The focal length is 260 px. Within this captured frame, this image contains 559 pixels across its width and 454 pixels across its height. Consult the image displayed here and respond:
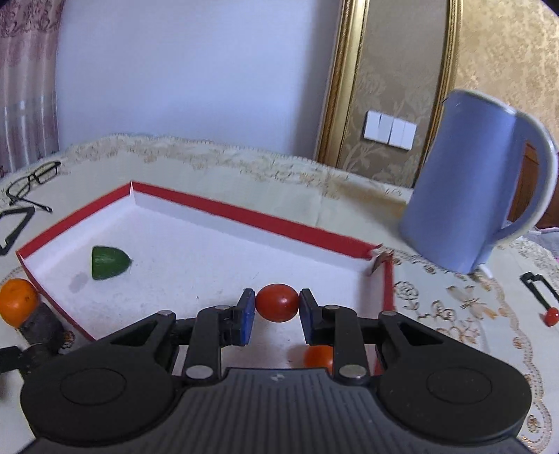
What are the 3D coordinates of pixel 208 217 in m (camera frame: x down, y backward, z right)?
(-0.018, -0.280, -0.076)

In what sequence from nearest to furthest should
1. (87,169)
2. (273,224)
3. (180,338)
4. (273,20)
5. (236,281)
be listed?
(180,338), (236,281), (273,224), (87,169), (273,20)

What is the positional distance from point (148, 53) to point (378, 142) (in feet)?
2.880

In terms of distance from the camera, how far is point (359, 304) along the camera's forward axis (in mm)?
217

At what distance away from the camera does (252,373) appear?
0.056 meters

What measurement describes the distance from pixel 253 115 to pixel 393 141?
1.528 feet

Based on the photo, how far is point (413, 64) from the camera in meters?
0.602

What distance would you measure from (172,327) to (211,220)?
207 mm

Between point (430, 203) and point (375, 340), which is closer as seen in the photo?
point (375, 340)

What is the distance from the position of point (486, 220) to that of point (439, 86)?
0.642 metres

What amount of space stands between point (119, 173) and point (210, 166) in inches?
6.70

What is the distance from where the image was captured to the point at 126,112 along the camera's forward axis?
0.823 m

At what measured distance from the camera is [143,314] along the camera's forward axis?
6.98 inches

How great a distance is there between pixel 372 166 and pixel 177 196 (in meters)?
0.677

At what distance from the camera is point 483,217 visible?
0.804 ft

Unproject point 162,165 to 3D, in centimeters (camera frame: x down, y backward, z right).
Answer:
(-12.8, -44.7, -21.5)

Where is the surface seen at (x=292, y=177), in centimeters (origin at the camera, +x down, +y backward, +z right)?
(-10.3, -47.2, 2.7)

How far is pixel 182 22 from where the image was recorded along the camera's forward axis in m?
0.648

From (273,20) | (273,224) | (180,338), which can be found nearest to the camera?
(180,338)

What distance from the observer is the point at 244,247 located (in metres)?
0.264

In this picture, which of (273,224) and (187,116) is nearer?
(273,224)

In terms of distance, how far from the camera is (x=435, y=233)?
0.289m

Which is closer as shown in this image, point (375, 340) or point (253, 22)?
point (375, 340)
